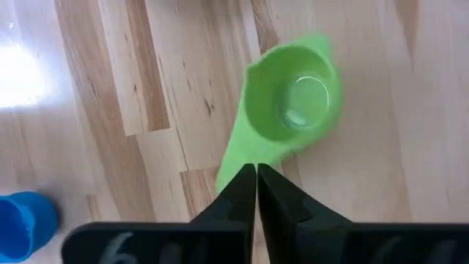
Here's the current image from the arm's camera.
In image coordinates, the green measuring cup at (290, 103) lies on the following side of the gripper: right.
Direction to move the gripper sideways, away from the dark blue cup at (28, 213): right.
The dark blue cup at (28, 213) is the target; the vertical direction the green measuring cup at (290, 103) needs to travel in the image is down.
